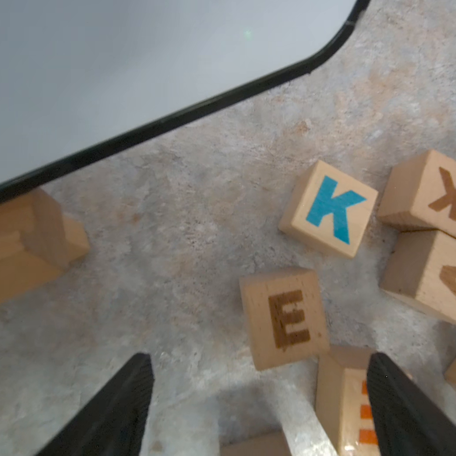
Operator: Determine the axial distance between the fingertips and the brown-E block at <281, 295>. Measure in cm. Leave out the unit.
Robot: 2.4
